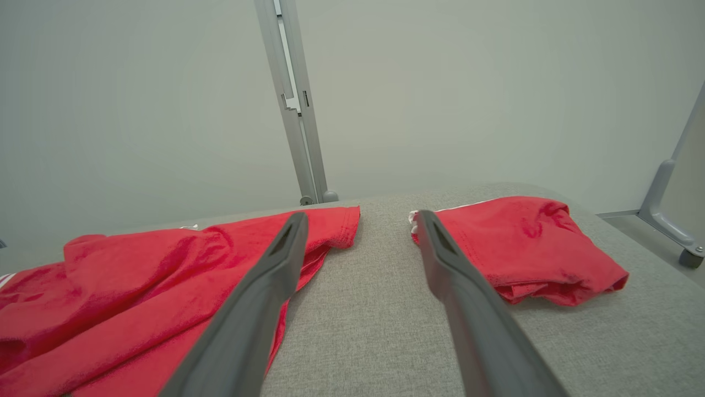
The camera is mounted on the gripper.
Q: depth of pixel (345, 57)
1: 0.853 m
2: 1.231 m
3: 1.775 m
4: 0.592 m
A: 4
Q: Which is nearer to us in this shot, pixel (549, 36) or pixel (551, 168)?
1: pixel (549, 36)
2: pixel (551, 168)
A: 1
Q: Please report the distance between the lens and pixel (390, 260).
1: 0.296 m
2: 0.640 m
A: 1
